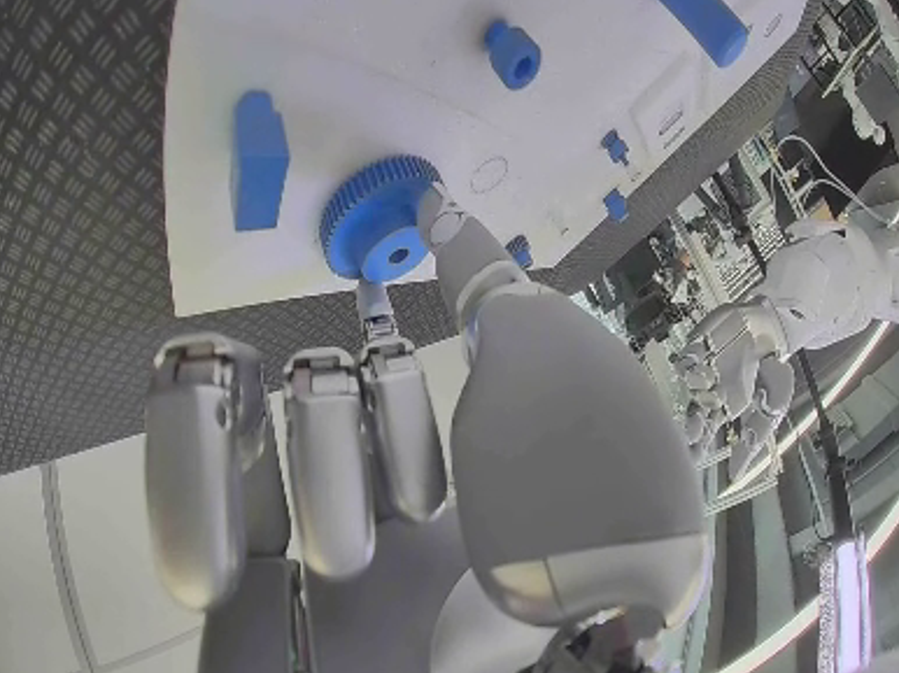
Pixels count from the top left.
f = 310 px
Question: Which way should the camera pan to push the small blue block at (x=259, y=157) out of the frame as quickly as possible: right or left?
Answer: right

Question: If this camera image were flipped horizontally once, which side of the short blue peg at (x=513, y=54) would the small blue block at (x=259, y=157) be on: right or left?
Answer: right

